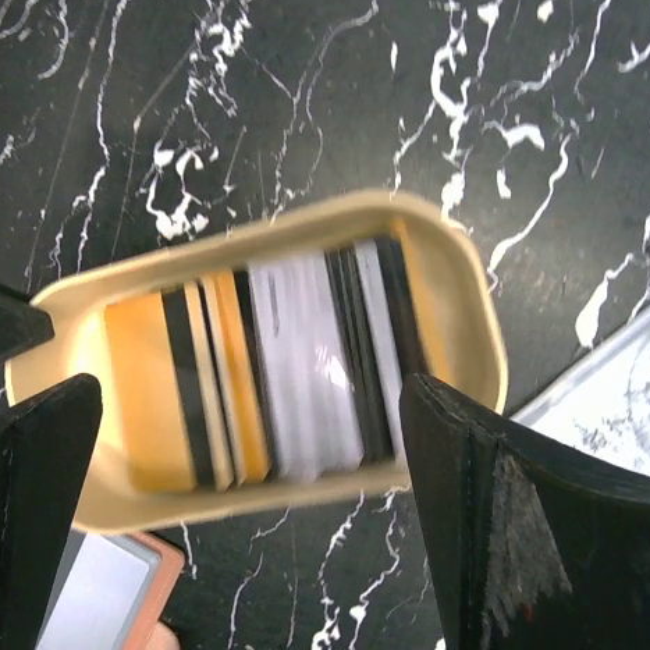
Q1. Fingertips: closer than 180 millimetres to the tan tray near (x=453, y=309)?
[1] Yes
[2] No
A1. [1] Yes

